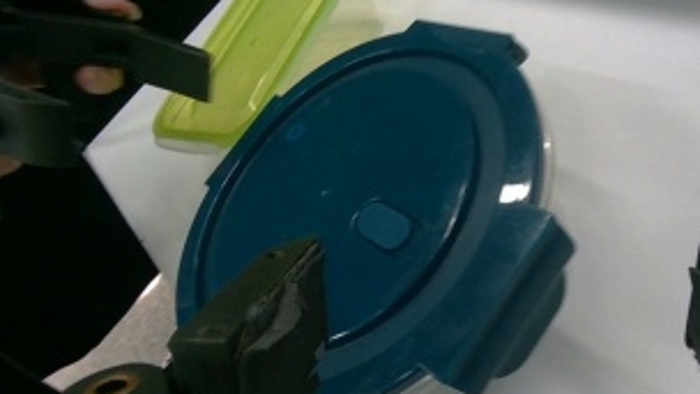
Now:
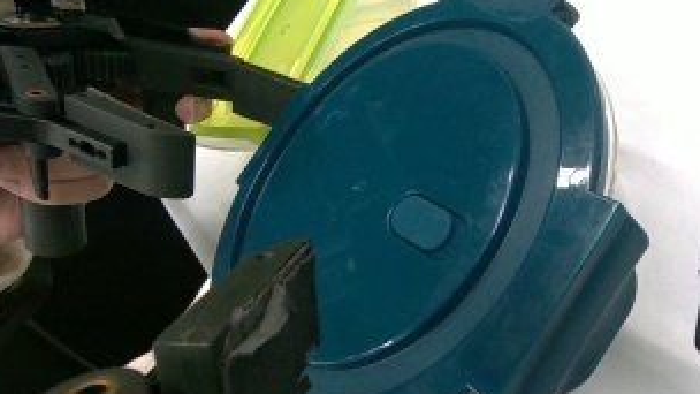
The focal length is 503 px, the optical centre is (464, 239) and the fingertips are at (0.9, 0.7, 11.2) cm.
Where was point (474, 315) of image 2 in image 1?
[427, 305]
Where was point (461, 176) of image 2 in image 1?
[420, 186]
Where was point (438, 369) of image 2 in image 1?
[394, 351]
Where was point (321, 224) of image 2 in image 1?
[290, 225]
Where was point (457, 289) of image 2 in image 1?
[412, 283]
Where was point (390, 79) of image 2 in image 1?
[358, 97]
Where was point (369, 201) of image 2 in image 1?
[336, 206]
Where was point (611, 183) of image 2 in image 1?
[547, 197]
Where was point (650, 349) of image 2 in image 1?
[577, 344]
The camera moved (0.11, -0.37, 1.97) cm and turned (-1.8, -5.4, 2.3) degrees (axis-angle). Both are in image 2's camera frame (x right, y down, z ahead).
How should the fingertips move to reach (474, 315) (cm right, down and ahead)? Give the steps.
In image 1: (427, 305)
Lens distortion: small
Corrected for the turn = (427, 305) rotated by (1.8, 5.4, -2.3) degrees = (477, 289)
Disparity in y = 289 − 315 = -26 px
Pixels from centre = 289 − 239 = 50 px
Depth = (focal length × move down − pixels from centre × move ahead) / disparity = (503 × (-0.37) − 50 × 1.97) / (-26) = (-186.11 − 98.5) / (-26) = -284.61 / (-26) = 10.9 cm
Right of the camera = (x − centre x) × depth / focal length = (474 − 464) × 10.9 / 503 = 0.2 cm
Down from the camera = (y − centre y) × depth / focal length = (315 − 239) × 10.9 / 503 = 1.6 cm
From the fingertips = (right, down, depth) − fingertips = (0.2, 1.6, 10.9) − (0.9, 0.7, 11.2) = (-0.7, 0.9, -0.3) cm
If I closed now, would that point be between the fingertips? yes
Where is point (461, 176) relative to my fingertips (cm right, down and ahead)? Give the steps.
In image 1: (420, 186)
Lens distortion: small
Corrected for the turn = (420, 186) rotated by (1.8, 5.4, -2.3) degrees = (465, 171)
Disparity in y = 171 − 176 = -5 px, too small to triangulate
Estimated depth ≈ 13.2 cm
Right of the camera = (x − centre x) × depth / focal length = (461 − 464) × 13.2 / 503 = -0.1 cm
Down from the camera = (y − centre y) × depth / focal length = (176 − 239) × 13.2 / 503 = -1.7 cm
From the fingertips = (right, down, depth) − fingertips = (-0.1, -1.7, 13.2) − (0.9, 0.7, 11.2) = (-1.0, -2.4, 2.0) cm
If I closed now, would that point be between the fingertips? no
